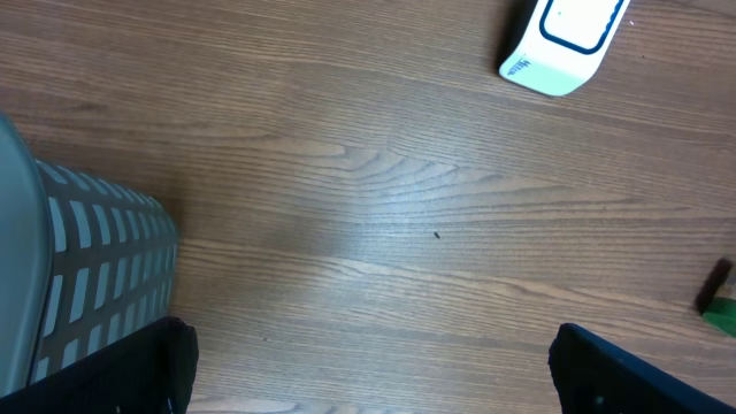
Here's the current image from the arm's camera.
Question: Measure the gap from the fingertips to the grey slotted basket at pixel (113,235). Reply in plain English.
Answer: Straight-line range from the fingertips to the grey slotted basket at pixel (113,235): 7.8 in.

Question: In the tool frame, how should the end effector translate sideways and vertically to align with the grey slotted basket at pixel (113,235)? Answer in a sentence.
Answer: The alignment correction needed for the grey slotted basket at pixel (113,235) in gripper coordinates is 6.0 in left and 1.5 in down.

